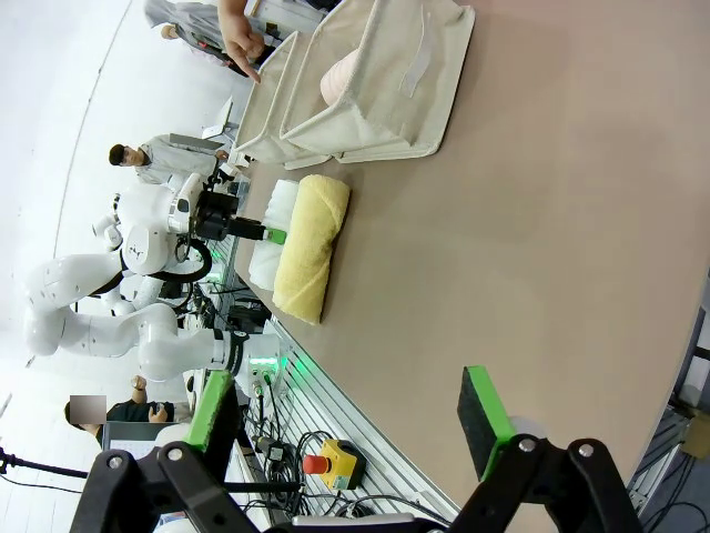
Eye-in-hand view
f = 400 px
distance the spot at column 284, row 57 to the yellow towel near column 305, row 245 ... 46.9cm
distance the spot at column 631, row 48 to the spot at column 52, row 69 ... 546.2cm
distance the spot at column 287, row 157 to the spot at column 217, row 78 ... 467.9cm
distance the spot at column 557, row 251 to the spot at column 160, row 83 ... 522.4cm
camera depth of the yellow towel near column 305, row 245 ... 58.4cm
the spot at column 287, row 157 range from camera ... 76.2cm
